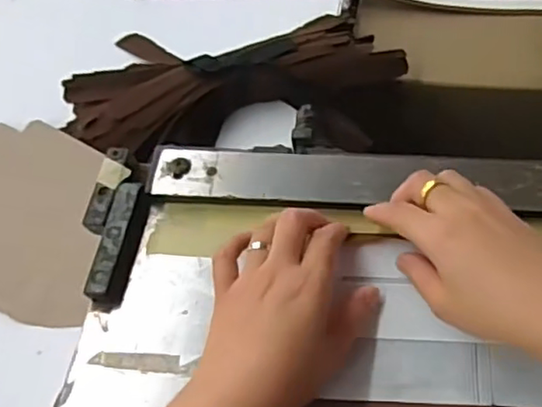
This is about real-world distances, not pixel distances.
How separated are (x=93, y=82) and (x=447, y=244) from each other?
0.496m

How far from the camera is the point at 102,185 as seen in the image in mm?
438

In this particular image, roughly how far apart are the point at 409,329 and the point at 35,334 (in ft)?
1.118

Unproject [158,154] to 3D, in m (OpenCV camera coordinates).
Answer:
(-0.075, -0.033, 0.439)

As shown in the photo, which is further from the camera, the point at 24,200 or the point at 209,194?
the point at 24,200

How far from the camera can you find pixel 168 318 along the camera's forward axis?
0.395 meters

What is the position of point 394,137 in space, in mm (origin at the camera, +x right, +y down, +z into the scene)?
(130, -69, 630)

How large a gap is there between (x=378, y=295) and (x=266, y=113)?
12.12 inches

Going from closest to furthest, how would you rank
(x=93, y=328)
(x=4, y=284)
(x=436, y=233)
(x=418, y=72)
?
(x=436, y=233) < (x=93, y=328) < (x=4, y=284) < (x=418, y=72)

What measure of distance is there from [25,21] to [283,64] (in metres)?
0.341

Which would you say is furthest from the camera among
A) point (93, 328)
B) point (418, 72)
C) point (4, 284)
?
point (418, 72)

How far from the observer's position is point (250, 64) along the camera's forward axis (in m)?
0.590

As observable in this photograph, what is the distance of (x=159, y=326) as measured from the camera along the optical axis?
394mm

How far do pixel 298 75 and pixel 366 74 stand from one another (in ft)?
0.232

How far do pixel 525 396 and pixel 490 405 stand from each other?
0.79 inches

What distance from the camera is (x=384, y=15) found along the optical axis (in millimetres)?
704

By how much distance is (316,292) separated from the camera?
0.329 meters

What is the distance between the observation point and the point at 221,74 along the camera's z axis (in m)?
0.598

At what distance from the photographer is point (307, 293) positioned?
12.96 inches

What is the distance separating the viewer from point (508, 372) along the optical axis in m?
0.333

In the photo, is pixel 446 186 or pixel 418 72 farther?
pixel 418 72

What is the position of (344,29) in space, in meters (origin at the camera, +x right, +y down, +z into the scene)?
(0.078, -0.182, 0.639)

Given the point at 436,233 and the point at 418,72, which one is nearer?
the point at 436,233
